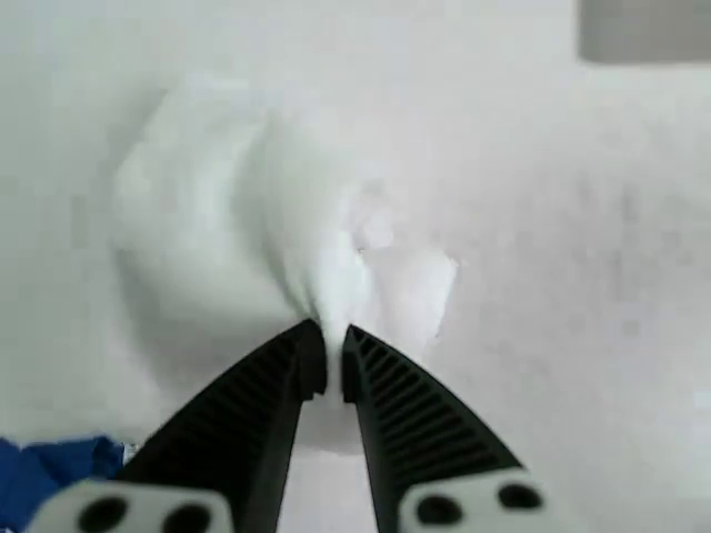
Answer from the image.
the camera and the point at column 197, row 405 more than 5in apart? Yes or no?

no

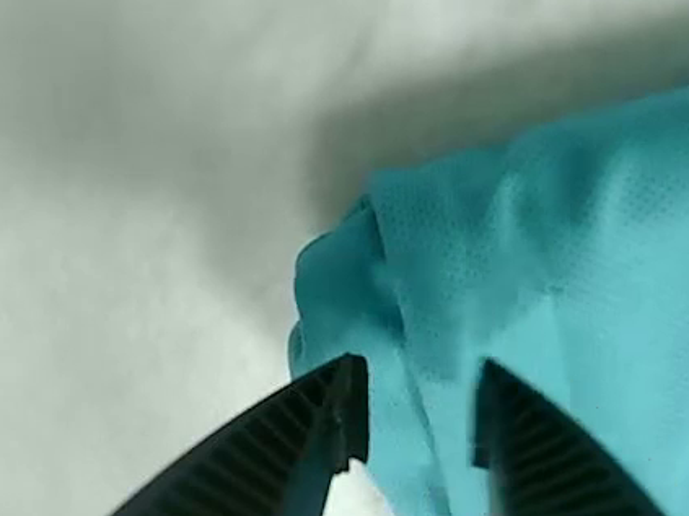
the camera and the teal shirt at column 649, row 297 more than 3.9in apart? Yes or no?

yes

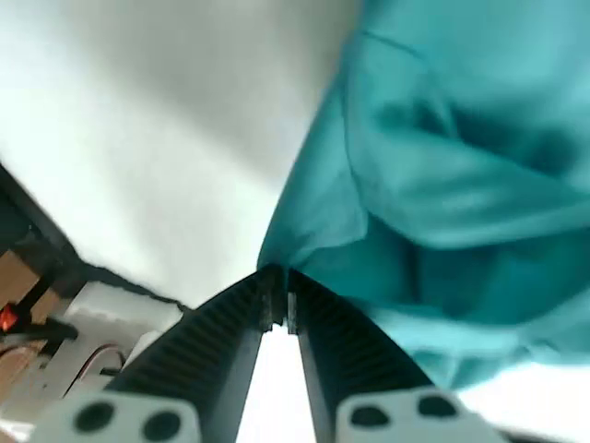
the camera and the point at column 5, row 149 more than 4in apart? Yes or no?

yes

